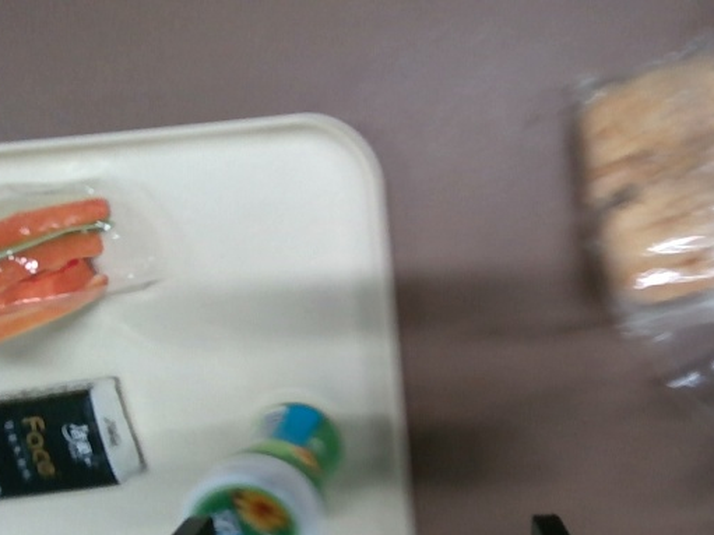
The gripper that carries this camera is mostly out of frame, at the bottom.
Q1. which way in the cam pic up or down so the jaws face the tray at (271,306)
A: up B: down
A1. A

Q2. Forward gap along the gripper's axis between gripper tips and the tray?
A: 3 cm B: 5 cm C: 13 cm D: 8 cm
A2. C

Q3. Lateral offset direction of the tray relative to the TCP: left or right?
A: right B: left
A3. B

